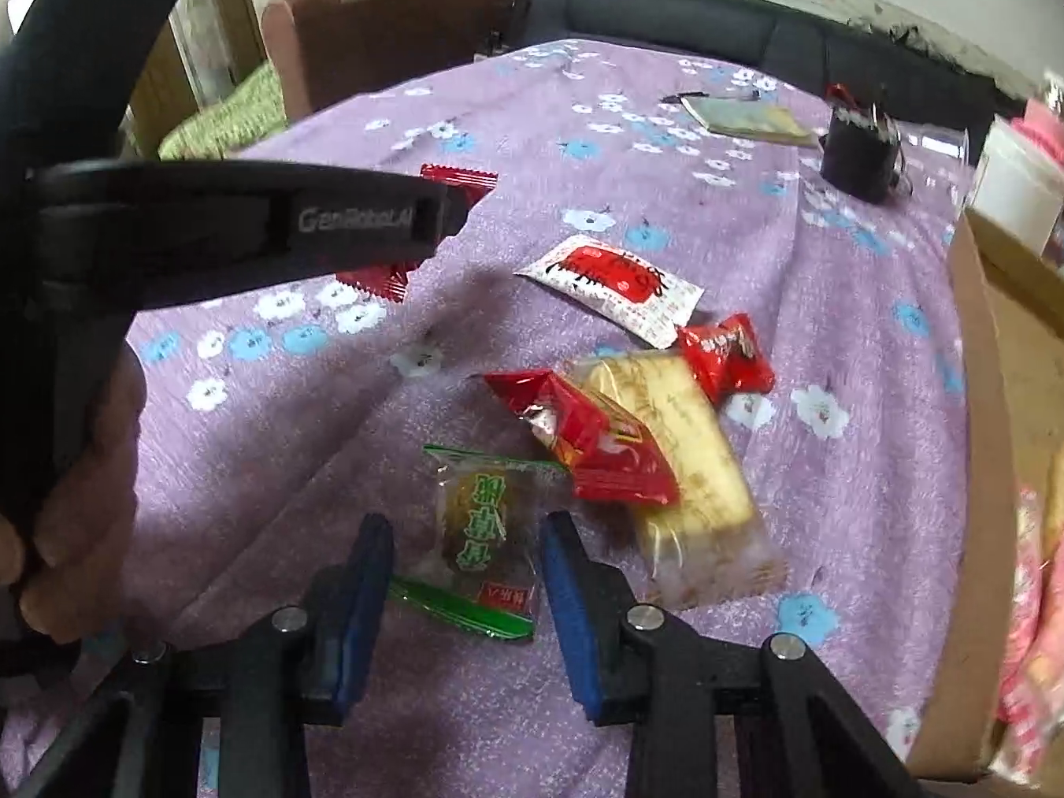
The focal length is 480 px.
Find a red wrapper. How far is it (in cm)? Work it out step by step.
Position in the image: (609, 450)
Edge pixels: (556, 457), (619, 406)
Size in pixels = √((619 - 556)² + (457 - 406)²) = 81 px
Physical size ≈ 2.1 cm
Distance = focal length · physical size / size in pixels = 480 · 2.1 / 81 = 12.4 cm
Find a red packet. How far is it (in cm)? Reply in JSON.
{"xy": [390, 279], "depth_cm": 15.5}
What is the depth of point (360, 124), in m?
0.36
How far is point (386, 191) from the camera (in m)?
0.08
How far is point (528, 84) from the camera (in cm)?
40.1
